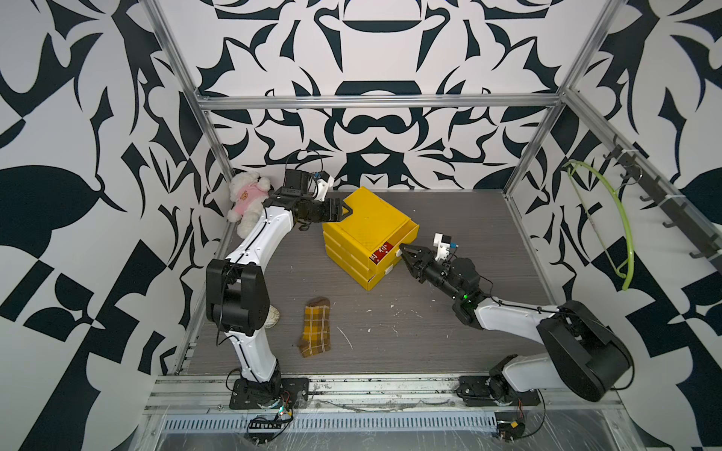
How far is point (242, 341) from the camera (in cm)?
53.9
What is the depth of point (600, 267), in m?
0.80
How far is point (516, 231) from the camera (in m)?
1.13
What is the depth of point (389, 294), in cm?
93.8
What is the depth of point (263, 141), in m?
1.08
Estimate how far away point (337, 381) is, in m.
0.79
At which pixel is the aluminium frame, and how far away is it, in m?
(564, 100), 0.905 m
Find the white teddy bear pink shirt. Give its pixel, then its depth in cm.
(248, 190), 109.3 cm
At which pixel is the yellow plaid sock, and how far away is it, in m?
(316, 339), 0.832 m
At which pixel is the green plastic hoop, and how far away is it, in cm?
(578, 164), 84.7 cm
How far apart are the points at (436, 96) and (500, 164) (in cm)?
42.9
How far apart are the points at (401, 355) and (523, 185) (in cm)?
85.6
